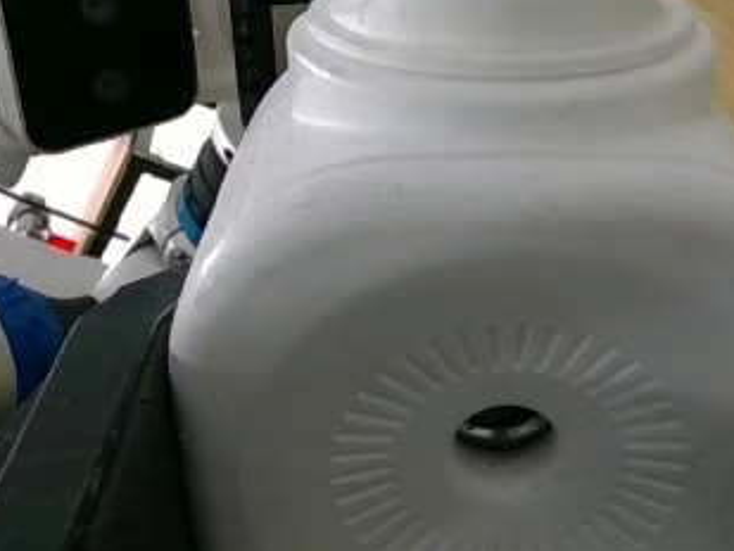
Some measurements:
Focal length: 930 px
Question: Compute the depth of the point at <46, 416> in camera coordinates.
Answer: About 7.0 centimeters

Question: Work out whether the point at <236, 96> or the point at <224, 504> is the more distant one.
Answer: The point at <236, 96>

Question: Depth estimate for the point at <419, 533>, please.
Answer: About 8.3 centimeters

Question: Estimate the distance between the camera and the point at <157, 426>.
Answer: About 7.4 centimeters

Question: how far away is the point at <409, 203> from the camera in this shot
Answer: About 6.6 centimeters

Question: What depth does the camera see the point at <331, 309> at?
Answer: About 7.0 centimeters

